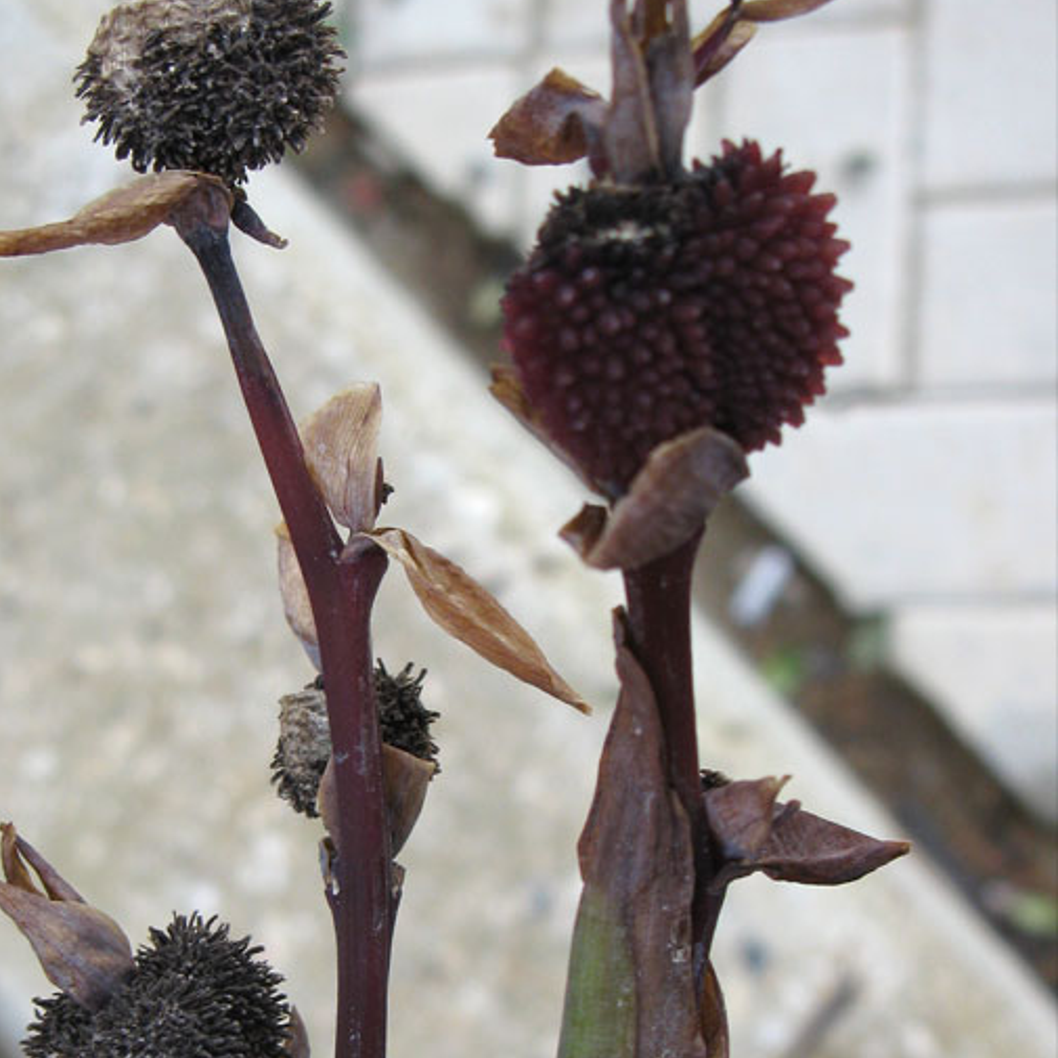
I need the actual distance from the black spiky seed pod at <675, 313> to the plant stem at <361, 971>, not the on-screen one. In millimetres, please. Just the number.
74
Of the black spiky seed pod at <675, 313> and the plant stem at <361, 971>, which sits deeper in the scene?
plant stem
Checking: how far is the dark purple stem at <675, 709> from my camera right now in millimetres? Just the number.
245
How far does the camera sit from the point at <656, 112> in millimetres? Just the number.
221
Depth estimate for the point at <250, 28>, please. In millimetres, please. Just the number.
250
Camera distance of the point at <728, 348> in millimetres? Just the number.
217
